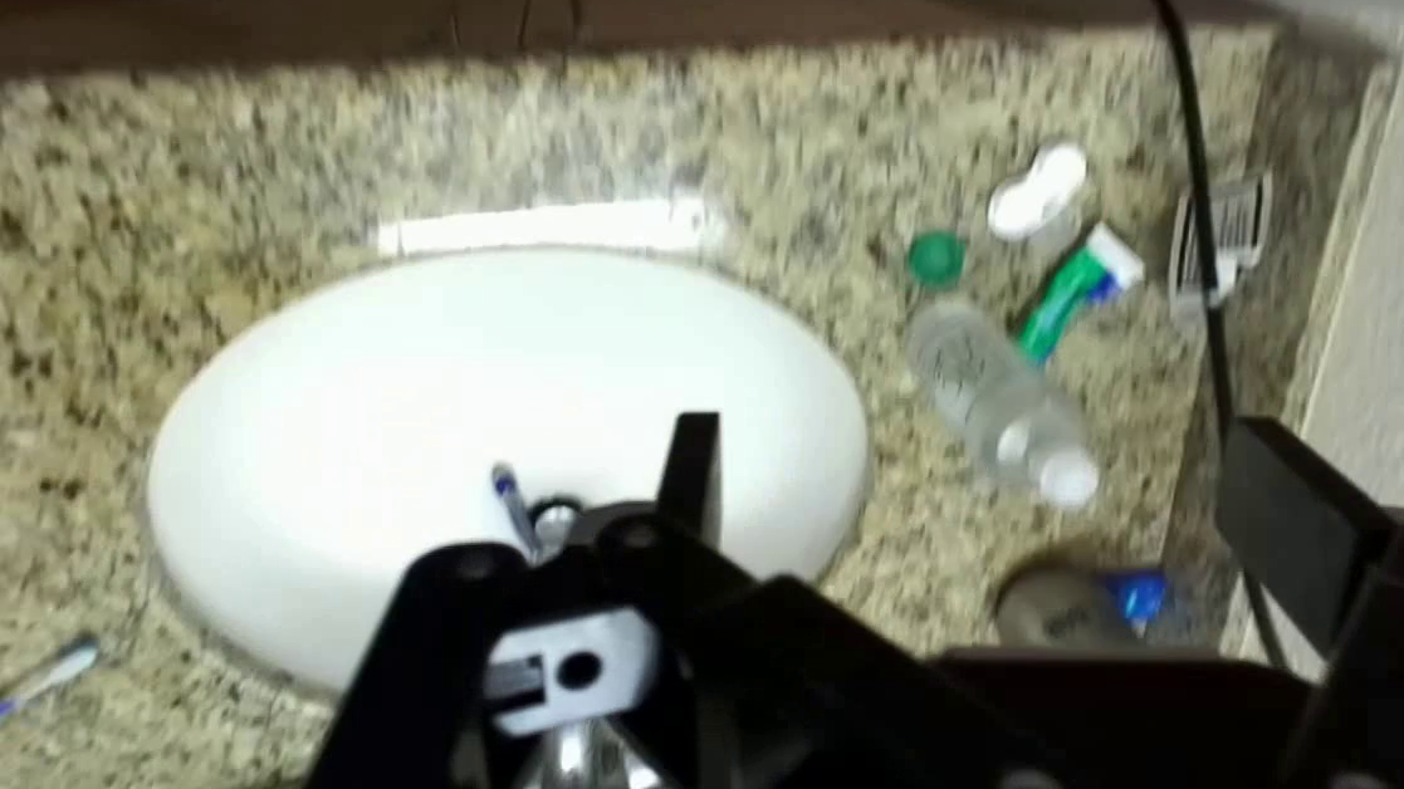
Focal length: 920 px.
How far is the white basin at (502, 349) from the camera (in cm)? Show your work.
Actual span ~ 40.7 cm
Edge pixels: (149, 528), (846, 367)
Span in pixels = sqrt((846 - 149)**2 + (528 - 367)**2) = 715 px
Distance from the camera = focal length * actual span / span in pixels = 920 * 40.7 / 715 = 52.4 cm
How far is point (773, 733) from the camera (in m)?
0.096
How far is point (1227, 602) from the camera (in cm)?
66.6
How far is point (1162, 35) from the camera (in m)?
0.549
